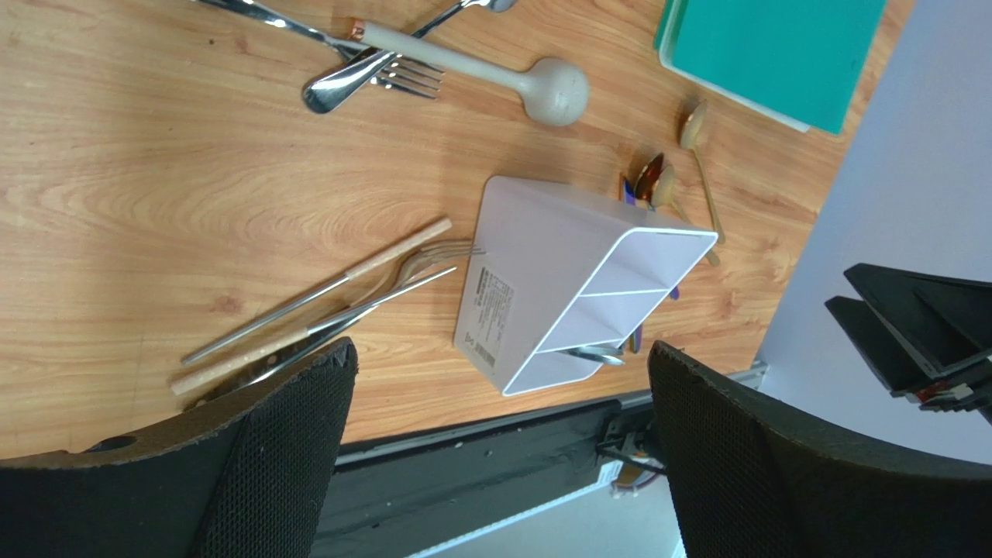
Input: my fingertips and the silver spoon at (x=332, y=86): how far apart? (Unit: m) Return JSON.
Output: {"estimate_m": 0.202}
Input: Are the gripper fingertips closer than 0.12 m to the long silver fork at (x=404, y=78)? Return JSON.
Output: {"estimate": false}
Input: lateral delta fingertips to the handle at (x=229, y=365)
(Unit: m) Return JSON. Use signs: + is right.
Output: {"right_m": -0.164}
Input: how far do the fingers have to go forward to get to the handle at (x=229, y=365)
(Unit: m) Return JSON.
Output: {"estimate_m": 0.072}
